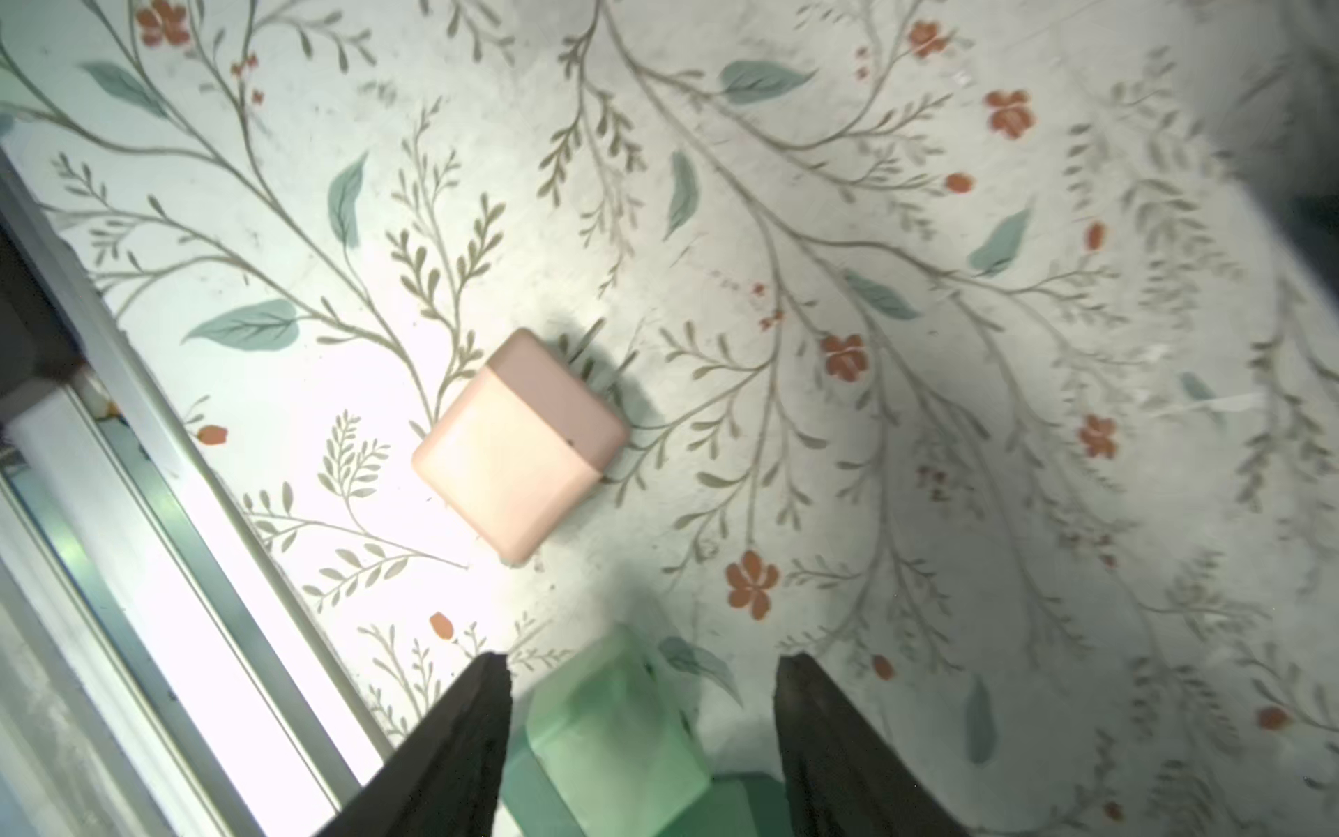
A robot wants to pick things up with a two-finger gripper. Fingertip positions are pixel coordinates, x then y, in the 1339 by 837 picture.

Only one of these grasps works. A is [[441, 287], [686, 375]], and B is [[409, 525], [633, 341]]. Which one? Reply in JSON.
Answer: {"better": "B", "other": "slips"}

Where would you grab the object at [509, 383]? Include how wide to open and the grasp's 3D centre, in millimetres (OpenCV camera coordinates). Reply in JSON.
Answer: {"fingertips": [[454, 368], [613, 522]], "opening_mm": 64, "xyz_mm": [-35, 9, 139]}

